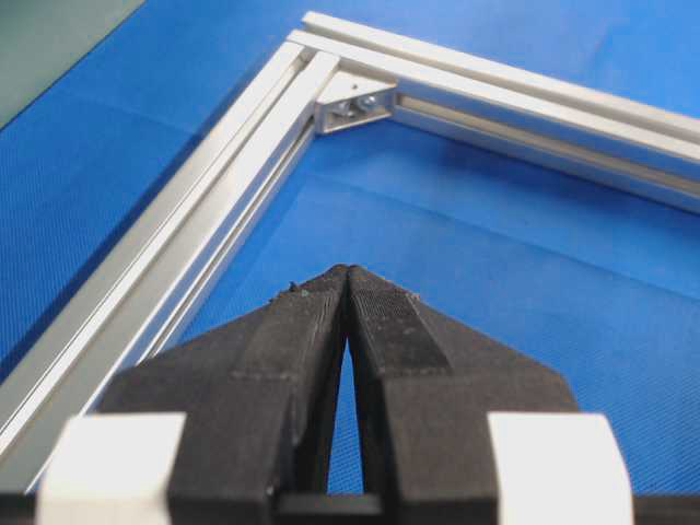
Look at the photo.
Input: Estimate depth: the spot at (426, 378). Use millimetres. A rough figure will do.
Output: 76mm.
Input: Which has the larger distance to the camera, the spot at (641, 84) or the spot at (693, 326)?
Output: The spot at (641, 84).
Input: Nearer to camera: the spot at (178, 248), or the spot at (525, 113)?
Output: The spot at (178, 248).
Input: How far is the spot at (426, 378) from the spot at (178, 248)? Use millimetres. A rough figure will do.
Output: 180mm.
